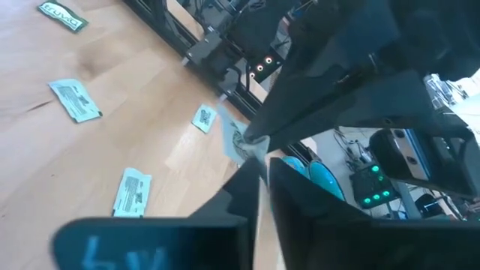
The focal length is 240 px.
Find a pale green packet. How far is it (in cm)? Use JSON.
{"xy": [82, 109], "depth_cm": 29.0}
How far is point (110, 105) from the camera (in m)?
0.322
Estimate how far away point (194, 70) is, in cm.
50.9
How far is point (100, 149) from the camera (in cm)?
28.1
